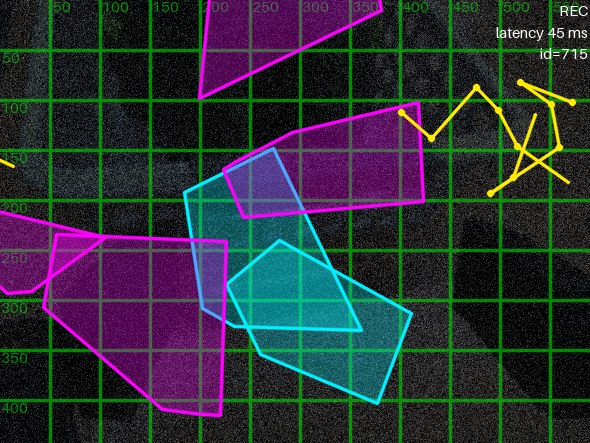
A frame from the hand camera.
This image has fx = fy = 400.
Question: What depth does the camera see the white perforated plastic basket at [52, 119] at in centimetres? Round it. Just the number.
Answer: 13

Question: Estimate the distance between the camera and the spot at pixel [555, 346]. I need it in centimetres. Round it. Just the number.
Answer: 7

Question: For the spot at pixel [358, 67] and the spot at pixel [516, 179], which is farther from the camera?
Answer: spot at pixel [516, 179]

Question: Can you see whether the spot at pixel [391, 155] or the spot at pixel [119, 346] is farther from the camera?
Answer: spot at pixel [391, 155]

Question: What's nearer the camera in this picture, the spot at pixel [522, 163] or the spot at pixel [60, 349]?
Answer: spot at pixel [60, 349]

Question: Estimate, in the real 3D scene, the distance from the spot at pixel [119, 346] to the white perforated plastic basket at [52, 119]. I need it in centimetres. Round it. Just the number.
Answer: 9

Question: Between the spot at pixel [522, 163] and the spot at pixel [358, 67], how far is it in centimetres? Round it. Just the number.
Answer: 13

